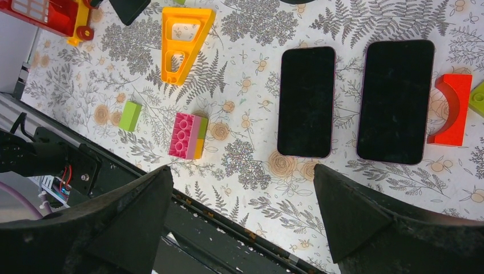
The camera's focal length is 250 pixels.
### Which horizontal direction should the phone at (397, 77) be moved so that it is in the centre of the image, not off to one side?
Left

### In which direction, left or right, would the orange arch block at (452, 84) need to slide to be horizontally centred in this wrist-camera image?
Left

